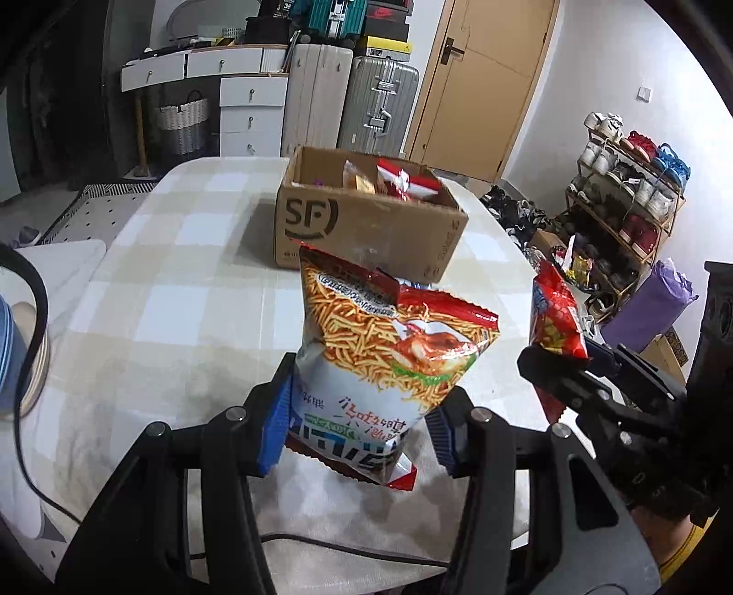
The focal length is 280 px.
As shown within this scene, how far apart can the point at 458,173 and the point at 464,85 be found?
2.522ft

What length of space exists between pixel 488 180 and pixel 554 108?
3.069 feet

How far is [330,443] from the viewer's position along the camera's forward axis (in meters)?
0.095

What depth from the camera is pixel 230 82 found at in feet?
3.347

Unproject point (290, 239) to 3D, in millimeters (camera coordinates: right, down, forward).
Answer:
(-76, -53, 305)

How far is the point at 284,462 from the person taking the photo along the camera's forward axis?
0.179m

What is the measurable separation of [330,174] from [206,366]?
31.8 centimetres

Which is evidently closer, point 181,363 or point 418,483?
point 418,483

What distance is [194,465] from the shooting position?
0.206 feet

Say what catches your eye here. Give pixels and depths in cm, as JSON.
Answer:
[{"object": "noodle-snack bag", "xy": [389, 362], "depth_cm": 8.9}]

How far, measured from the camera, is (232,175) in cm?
47.7

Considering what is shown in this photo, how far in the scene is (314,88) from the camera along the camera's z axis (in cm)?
113.5

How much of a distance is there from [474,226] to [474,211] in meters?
0.080

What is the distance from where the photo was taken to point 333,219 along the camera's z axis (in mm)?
290

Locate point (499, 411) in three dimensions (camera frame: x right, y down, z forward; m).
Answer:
(0.142, 0.126, 0.241)

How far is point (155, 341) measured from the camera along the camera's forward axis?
0.222 metres

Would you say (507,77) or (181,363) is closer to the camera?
(181,363)

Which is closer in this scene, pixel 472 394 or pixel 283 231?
pixel 472 394
